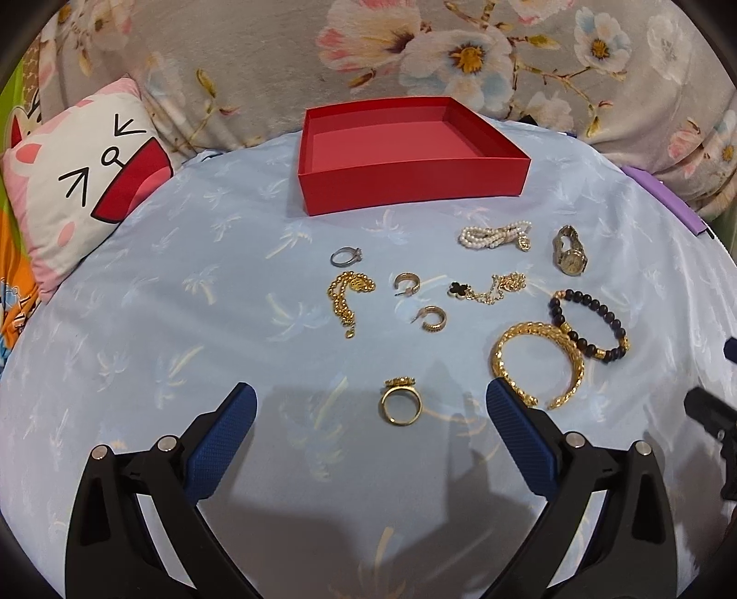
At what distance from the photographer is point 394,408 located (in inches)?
5.32

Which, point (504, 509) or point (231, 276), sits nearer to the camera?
point (504, 509)

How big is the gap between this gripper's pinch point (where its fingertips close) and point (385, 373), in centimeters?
2.2

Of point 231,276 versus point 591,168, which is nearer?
point 231,276

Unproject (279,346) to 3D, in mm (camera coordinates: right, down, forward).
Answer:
(-54, 29, 165)

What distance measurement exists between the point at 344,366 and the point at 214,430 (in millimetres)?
87

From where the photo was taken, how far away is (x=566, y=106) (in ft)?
1.258

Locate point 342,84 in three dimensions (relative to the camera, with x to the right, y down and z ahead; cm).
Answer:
(-4.7, -38.8, 40.4)

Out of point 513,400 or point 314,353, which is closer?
point 513,400

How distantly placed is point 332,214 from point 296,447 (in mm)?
213

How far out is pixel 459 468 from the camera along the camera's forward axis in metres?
0.110

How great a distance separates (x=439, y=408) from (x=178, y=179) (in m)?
0.496

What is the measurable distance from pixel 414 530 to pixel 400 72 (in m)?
0.588

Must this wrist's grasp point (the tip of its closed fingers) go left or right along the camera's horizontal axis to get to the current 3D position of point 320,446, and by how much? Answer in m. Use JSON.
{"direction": "left", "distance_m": 0.023}

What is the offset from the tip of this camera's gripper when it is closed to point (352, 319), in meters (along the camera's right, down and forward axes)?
(-0.010, -0.022, 0.045)

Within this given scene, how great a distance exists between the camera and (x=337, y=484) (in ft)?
0.358

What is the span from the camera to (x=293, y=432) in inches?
5.03

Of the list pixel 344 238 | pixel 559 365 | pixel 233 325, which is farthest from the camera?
pixel 344 238

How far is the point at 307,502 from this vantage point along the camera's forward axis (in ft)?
0.336

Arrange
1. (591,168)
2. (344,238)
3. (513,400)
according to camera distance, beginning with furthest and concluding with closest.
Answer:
(591,168), (344,238), (513,400)

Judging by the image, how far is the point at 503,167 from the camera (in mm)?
247

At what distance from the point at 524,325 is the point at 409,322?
0.075 metres

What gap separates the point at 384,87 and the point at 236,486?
1.897ft

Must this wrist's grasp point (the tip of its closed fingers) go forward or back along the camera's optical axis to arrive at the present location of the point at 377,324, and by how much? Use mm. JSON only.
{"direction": "forward", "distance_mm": 43}

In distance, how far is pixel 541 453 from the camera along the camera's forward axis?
6.3cm

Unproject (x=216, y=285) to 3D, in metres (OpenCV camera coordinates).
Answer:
(-0.125, -0.011, 0.208)

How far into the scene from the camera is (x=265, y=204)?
29.3 cm
